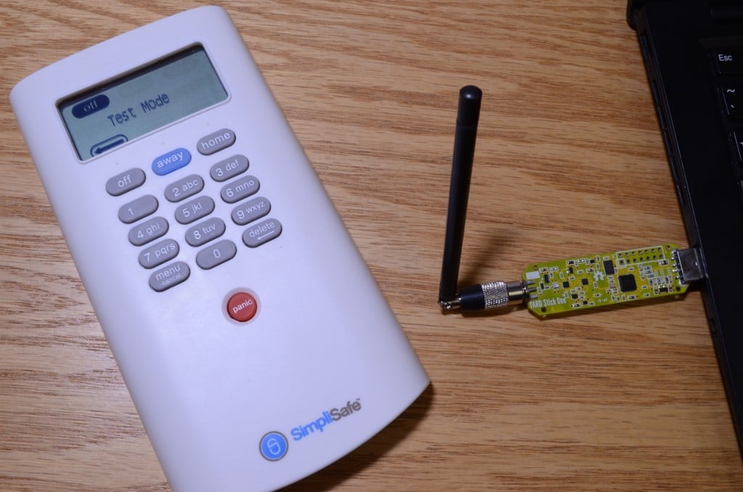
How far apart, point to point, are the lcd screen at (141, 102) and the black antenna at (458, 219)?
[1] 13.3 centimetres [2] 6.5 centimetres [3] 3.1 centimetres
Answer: [1] 13.3 centimetres
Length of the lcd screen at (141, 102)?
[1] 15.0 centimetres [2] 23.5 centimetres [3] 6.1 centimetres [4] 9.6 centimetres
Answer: [3] 6.1 centimetres
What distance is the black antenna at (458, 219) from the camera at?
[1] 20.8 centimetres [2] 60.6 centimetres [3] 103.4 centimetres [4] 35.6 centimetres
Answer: [4] 35.6 centimetres
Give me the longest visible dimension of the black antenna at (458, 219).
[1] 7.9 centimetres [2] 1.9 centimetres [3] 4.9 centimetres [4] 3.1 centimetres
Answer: [1] 7.9 centimetres
